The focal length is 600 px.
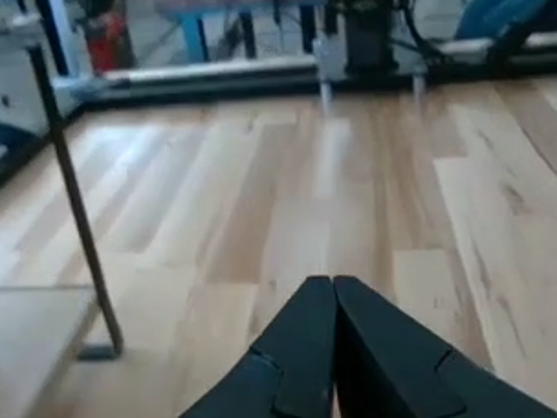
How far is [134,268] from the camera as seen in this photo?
0.430 metres

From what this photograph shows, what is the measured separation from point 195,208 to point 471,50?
42.8 cm

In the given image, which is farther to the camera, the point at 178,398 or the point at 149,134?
the point at 149,134

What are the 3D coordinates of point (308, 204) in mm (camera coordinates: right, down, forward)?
(24, -4, 481)

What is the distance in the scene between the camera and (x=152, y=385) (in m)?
0.324

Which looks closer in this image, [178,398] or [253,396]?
[253,396]

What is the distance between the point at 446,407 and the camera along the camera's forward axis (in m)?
0.061

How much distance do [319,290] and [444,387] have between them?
35 millimetres

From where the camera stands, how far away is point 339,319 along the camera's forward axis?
86 millimetres

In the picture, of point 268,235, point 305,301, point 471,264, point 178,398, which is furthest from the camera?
point 268,235

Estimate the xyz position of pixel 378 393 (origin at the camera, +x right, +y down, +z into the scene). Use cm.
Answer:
(1.2, 2.3, 7.4)

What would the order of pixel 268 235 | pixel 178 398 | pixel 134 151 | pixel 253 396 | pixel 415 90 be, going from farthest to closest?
pixel 415 90
pixel 134 151
pixel 268 235
pixel 178 398
pixel 253 396

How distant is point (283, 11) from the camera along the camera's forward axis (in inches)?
66.67

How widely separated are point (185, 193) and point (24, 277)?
0.499 feet

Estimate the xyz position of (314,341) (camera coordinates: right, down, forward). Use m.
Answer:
(0.005, 0.017, 0.077)

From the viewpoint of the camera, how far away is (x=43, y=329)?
305mm

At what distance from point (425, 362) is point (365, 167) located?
46.2 centimetres

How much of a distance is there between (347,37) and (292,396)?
674mm

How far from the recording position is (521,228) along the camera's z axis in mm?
412

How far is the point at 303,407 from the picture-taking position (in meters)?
0.061

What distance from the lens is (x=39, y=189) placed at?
574 mm

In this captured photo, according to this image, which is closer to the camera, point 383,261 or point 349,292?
point 349,292
